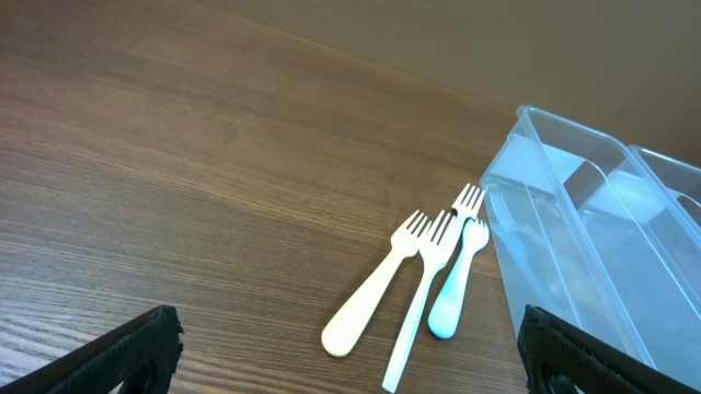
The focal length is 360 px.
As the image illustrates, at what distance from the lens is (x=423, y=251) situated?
1.034 ft

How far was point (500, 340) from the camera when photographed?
0.278m

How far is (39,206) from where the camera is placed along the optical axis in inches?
9.38

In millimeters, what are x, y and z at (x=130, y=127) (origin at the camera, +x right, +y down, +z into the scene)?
(-197, -63, 315)

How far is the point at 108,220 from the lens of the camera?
0.246 m

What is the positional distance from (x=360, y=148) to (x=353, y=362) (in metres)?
0.237

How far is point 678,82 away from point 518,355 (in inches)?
23.33

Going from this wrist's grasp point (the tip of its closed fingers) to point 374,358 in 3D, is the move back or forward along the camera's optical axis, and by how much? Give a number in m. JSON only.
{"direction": "forward", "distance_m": 0.141}

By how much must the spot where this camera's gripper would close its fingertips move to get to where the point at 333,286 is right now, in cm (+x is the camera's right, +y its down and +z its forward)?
(-1.2, 3.2, 17.1)

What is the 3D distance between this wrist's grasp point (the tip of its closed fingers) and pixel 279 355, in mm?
147

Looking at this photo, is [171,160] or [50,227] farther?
[171,160]

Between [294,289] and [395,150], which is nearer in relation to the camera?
[294,289]

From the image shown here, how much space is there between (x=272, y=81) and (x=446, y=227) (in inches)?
10.91

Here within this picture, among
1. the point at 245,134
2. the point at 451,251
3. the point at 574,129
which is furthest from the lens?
the point at 574,129

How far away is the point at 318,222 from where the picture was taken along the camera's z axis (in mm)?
305

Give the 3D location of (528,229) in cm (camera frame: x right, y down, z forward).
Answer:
(15.1, 2.7, 30.2)

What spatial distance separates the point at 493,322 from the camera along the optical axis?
0.289 m

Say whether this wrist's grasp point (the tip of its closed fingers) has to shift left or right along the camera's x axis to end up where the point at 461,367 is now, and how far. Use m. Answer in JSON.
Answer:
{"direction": "right", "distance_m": 0.080}

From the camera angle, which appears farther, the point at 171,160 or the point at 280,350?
the point at 171,160

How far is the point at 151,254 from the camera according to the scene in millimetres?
240

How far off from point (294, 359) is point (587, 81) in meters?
0.633

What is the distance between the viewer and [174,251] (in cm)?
24.6

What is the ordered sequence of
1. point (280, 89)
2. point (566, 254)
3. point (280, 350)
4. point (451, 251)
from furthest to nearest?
point (280, 89) → point (451, 251) → point (566, 254) → point (280, 350)

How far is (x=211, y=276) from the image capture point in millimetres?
242

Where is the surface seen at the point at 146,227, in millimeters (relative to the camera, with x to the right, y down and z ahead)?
(-146, 21, 252)

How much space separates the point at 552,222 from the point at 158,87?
393 millimetres

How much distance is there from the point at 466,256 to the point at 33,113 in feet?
1.284
